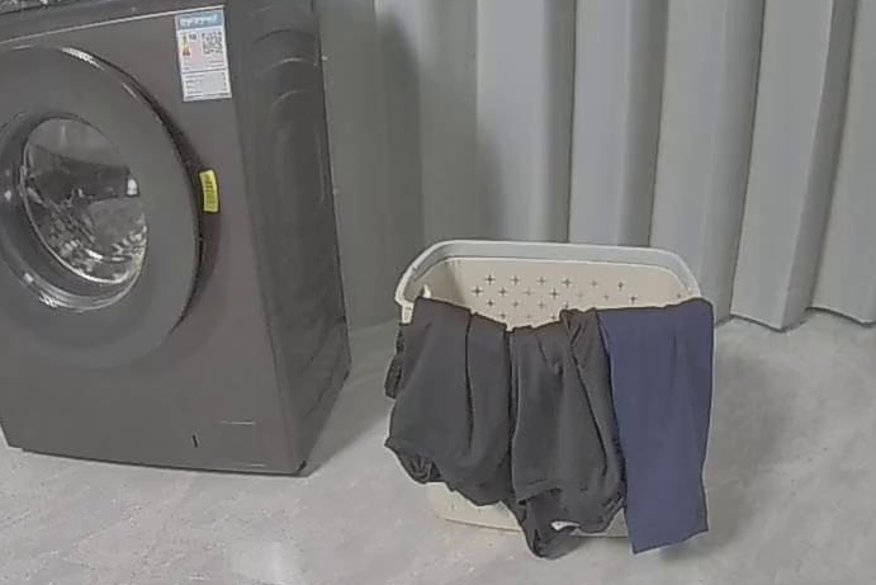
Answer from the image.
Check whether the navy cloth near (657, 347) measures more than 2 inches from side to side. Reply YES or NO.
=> YES.
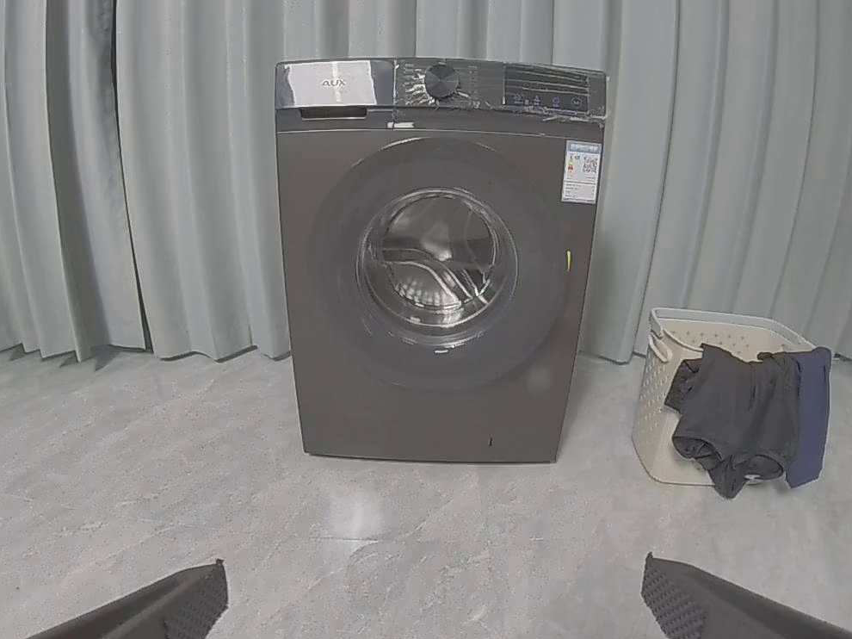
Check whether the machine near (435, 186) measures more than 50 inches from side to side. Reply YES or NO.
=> NO.
